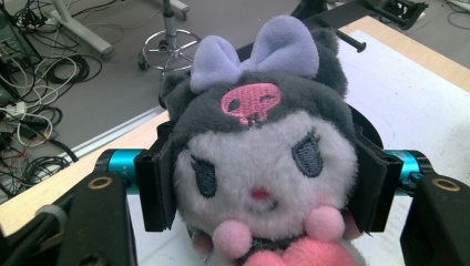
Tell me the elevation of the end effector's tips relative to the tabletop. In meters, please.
0.210
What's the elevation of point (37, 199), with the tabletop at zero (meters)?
0.000
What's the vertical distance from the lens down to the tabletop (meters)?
0.308
